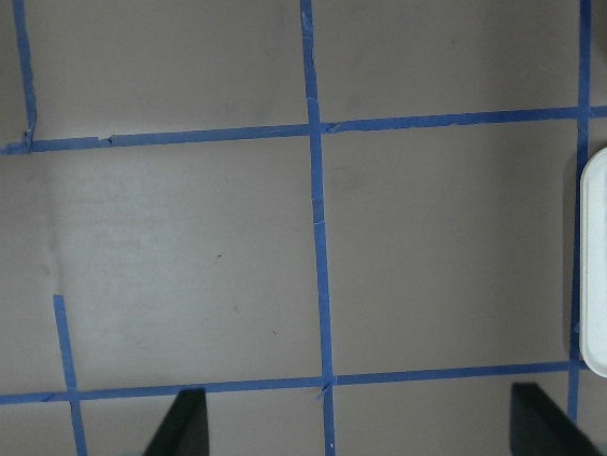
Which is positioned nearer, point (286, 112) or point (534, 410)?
point (534, 410)

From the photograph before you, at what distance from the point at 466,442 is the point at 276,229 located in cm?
28.5

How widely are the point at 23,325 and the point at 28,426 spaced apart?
0.105 metres

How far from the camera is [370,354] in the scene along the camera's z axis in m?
0.480

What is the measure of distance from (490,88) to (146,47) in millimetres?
299

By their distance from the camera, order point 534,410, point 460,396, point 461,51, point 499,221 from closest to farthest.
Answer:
point 534,410 → point 461,51 → point 499,221 → point 460,396

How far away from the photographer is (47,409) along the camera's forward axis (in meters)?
0.496

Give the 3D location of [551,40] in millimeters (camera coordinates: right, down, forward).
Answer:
(215, -162, 422)

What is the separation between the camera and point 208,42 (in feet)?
1.405

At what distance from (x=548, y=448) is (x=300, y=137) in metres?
0.354

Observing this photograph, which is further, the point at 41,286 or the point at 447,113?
the point at 41,286

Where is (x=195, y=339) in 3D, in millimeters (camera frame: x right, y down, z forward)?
(-102, 105, 480)

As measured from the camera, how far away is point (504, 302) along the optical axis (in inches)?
18.41

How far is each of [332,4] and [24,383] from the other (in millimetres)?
452

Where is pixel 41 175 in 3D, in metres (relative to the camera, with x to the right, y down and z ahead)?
(-0.233, -0.047, 0.451)

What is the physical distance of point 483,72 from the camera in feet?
1.407

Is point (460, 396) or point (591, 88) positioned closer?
point (591, 88)

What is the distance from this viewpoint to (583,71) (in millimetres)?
427

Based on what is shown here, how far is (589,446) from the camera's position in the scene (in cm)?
11.1

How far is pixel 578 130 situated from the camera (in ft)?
1.432

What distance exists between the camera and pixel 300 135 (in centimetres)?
44.2

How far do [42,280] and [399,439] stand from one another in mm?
373

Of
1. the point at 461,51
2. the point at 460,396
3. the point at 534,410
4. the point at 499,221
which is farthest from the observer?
the point at 460,396
